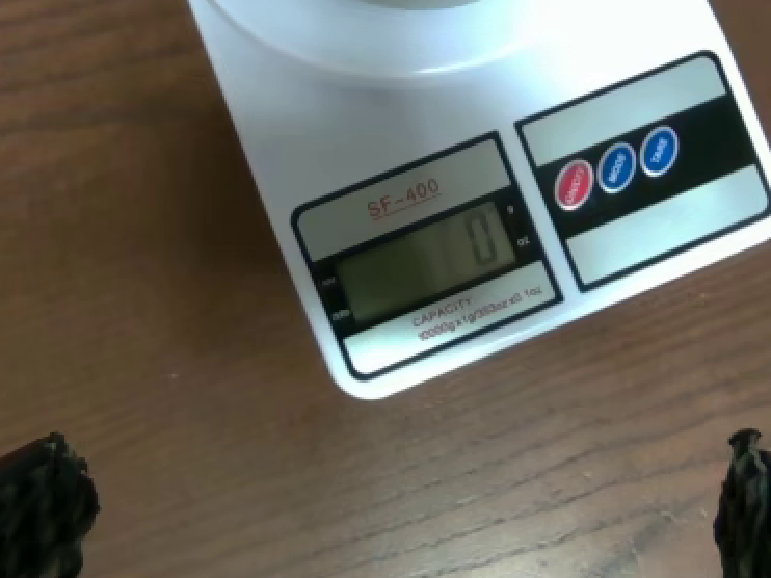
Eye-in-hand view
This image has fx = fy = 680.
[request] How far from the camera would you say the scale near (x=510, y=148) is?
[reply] The scale sits about 20.5 cm away.
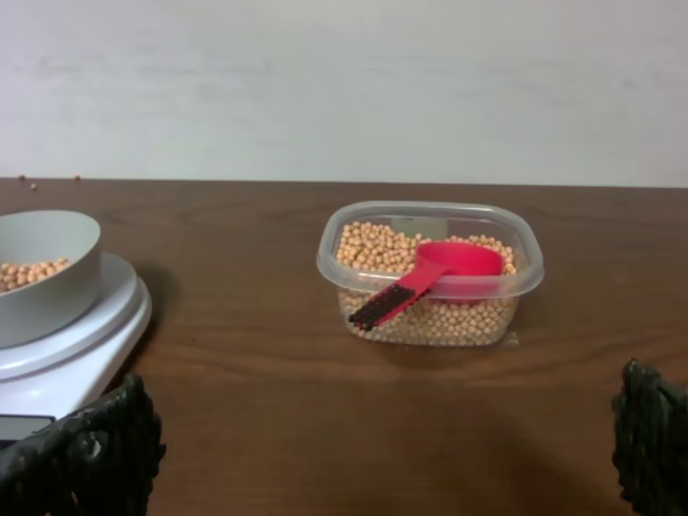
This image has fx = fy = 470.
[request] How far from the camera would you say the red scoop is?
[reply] The red scoop sits about 33.7 cm away.
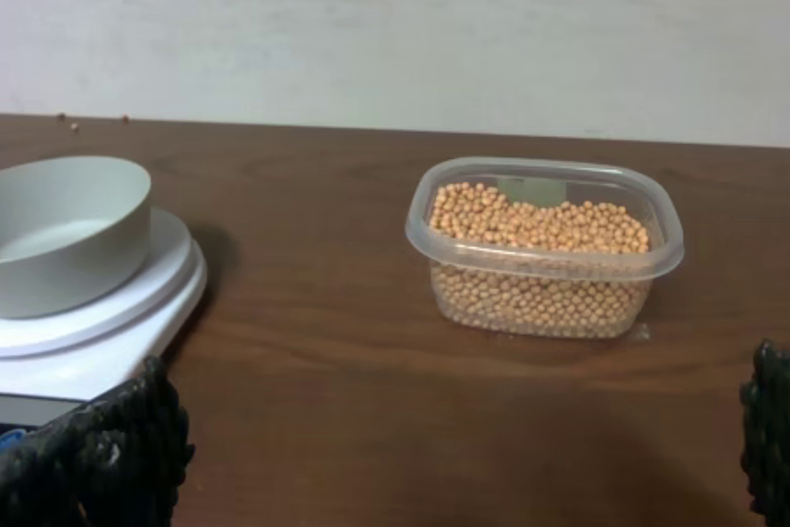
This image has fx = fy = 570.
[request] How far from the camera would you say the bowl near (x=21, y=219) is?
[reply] The bowl near (x=21, y=219) sits about 35.3 cm away.
